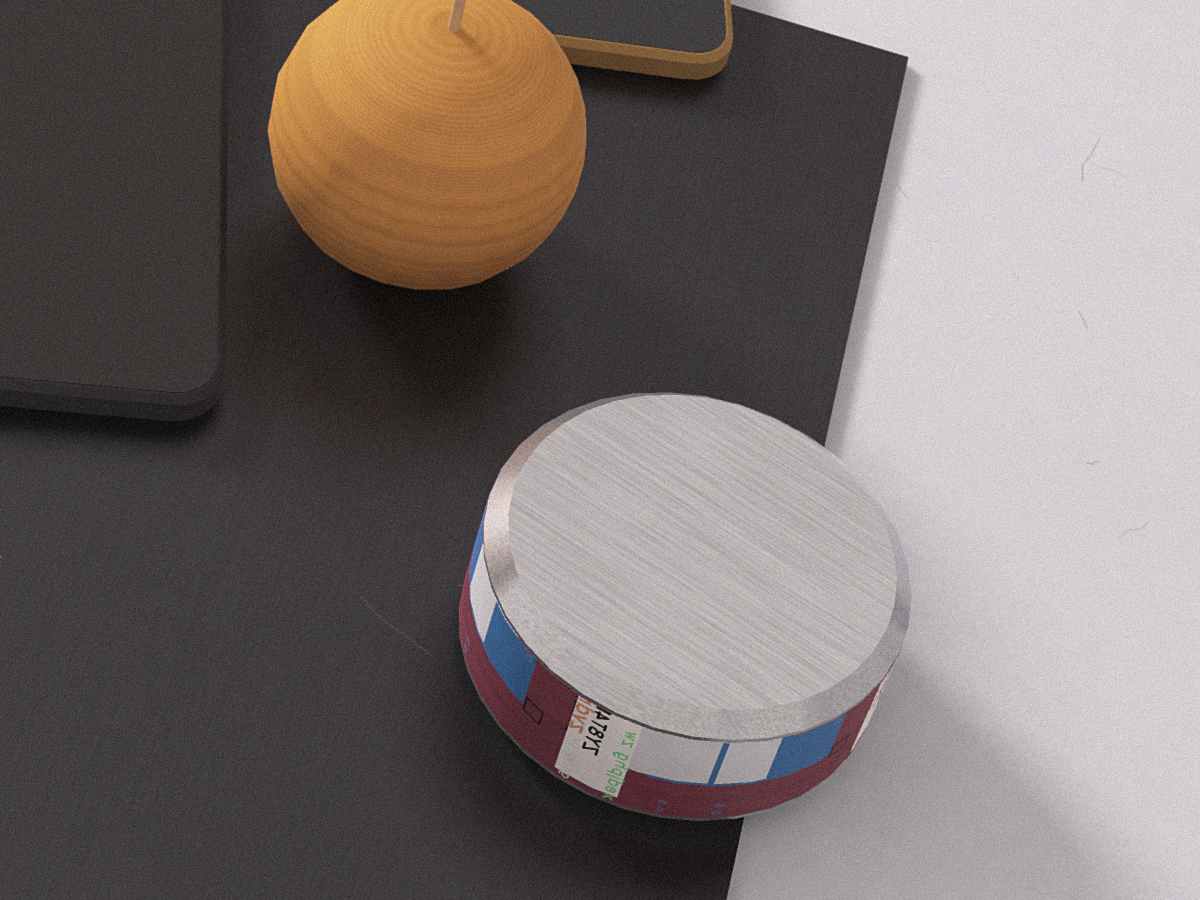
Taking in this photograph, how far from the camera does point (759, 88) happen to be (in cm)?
85.5

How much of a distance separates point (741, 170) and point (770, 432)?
11.4cm

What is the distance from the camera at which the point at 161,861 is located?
0.687m

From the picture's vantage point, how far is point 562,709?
699 millimetres

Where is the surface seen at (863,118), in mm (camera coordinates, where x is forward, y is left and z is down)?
(856, -61, -76)

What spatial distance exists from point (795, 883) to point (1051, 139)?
0.228m

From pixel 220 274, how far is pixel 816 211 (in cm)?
14.2

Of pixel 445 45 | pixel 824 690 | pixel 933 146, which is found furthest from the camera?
pixel 933 146

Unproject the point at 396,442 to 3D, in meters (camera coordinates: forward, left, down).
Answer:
(0.764, 0.042, -0.002)

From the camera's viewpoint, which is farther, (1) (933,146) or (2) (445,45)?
(1) (933,146)

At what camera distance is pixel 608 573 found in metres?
0.708

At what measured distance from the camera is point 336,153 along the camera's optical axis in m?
0.752

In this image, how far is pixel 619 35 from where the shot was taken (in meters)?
0.844

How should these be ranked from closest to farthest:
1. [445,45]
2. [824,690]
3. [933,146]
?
[824,690] < [445,45] < [933,146]

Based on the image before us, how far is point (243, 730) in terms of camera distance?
710 millimetres

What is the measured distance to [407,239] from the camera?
757mm

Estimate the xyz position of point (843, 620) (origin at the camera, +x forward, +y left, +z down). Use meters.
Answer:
(0.712, -0.047, 0.033)

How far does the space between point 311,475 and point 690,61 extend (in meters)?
0.153

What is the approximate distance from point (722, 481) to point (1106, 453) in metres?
0.117

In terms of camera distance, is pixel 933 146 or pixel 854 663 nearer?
pixel 854 663

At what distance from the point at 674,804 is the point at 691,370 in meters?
0.120

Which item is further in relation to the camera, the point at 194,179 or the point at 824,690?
the point at 194,179

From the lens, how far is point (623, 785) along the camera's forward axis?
706 millimetres
